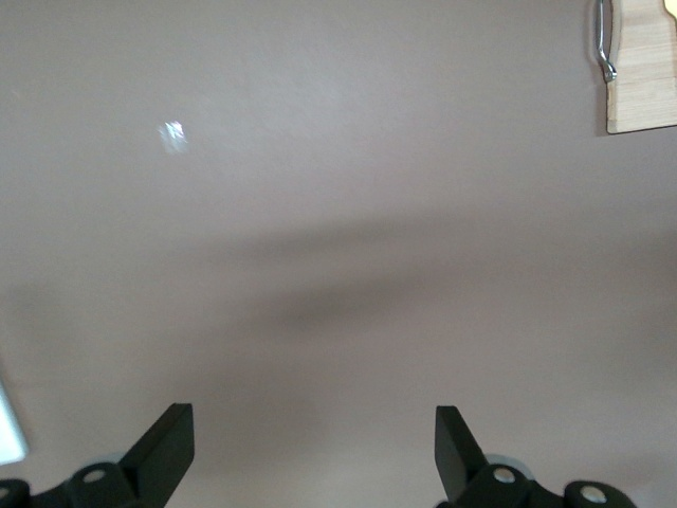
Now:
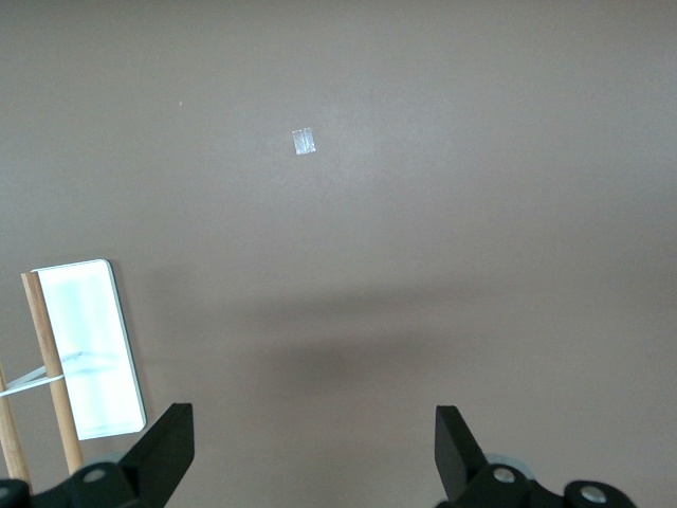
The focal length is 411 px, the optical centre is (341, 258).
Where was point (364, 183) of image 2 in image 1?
[246, 183]
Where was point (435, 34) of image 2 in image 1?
[314, 10]
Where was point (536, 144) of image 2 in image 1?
[431, 135]
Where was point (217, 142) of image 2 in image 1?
[69, 141]
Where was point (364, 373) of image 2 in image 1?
[263, 381]
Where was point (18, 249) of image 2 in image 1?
out of view
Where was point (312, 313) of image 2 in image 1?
[201, 325]
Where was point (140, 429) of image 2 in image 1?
[19, 458]
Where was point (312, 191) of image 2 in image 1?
[188, 194]
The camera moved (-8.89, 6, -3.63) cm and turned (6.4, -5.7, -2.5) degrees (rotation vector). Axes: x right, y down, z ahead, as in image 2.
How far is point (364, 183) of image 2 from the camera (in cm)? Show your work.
Match in image 1: (246, 183)
Lens distortion: small
Corrected for the turn = (246, 183) rotated by (-6.4, 5.7, 2.5) degrees = (292, 228)
Shift in x = 292 - 364 = -72 px
Pixels from centre = 292 - 341 = -49 px
Depth = (focal length × move right - pixels from centre × move ahead) / shift = (411 × (-8.89) - (-49) × (-3.63)) / (-72) = (-3653.79 - 177.87) / (-72) = -3831.66 / (-72) = 53.2 cm
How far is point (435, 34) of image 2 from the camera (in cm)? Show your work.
Match in image 1: (314, 10)
Lens distortion: small
Corrected for the turn = (314, 10) rotated by (-6.4, 5.7, 2.5) degrees = (365, 69)
Shift in x = 365 - 435 = -70 px
Pixels from centre = 365 - 341 = 24 px
Depth = (focal length × move right - pixels from centre × move ahead) / shift = (411 × (-8.89) - 24 × (-3.63)) / (-70) = (-3653.79 - (-87.12)) / (-70) = -3566.67 / (-70) = 51.0 cm
